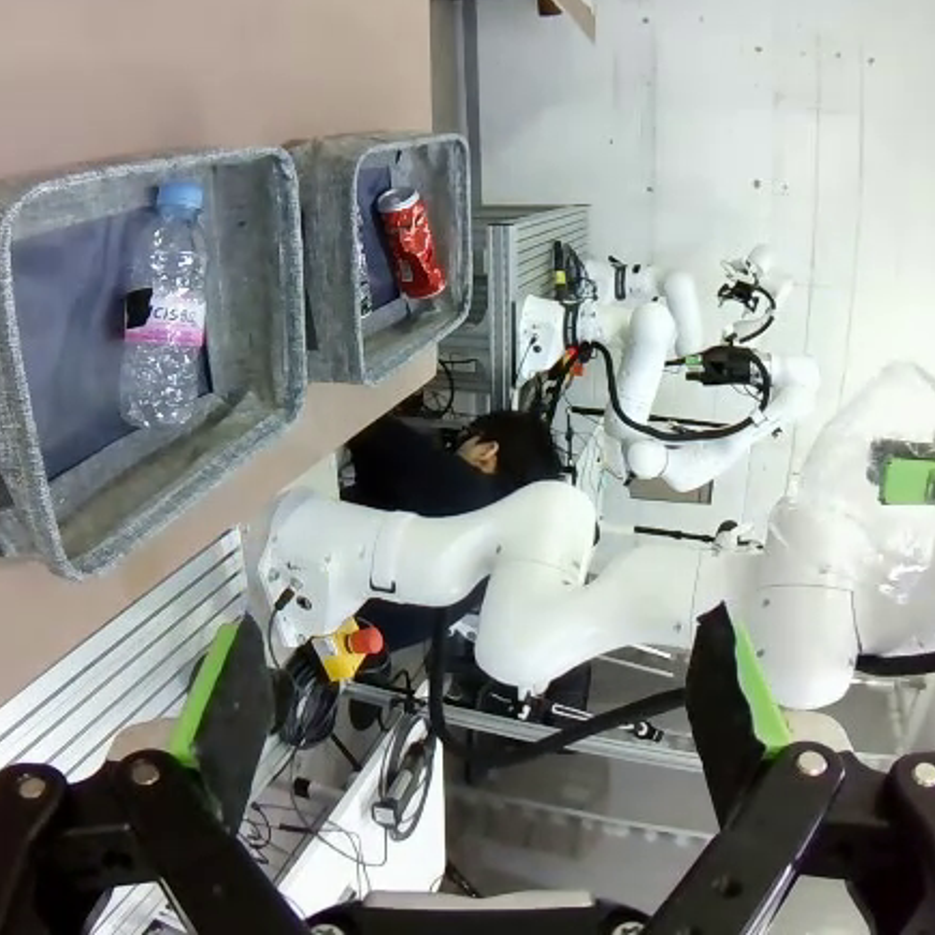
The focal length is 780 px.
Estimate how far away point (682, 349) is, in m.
2.206
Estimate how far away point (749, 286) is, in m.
2.580
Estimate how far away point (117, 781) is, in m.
0.097
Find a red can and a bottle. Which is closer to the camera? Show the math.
Red can: at (400, 209), depth ≈ 82.9 cm
Bottle: at (162, 349), depth ≈ 50.2 cm
Depths: 50.2 < 82.9
Closer to the camera: bottle
